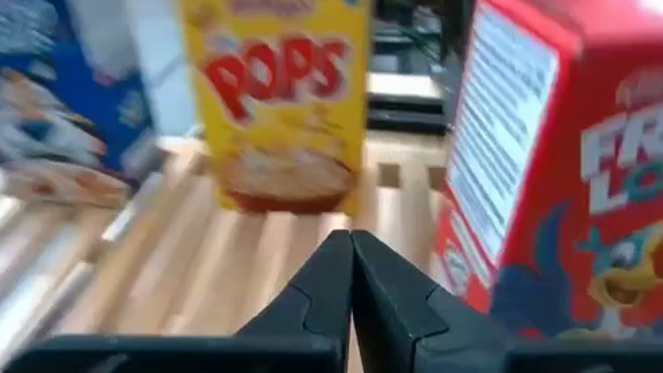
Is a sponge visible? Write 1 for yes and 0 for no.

0

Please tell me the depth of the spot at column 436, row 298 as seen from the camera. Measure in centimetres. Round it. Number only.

7

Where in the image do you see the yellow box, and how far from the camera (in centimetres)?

column 283, row 65, 17 cm

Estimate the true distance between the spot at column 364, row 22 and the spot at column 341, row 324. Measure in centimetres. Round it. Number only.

13

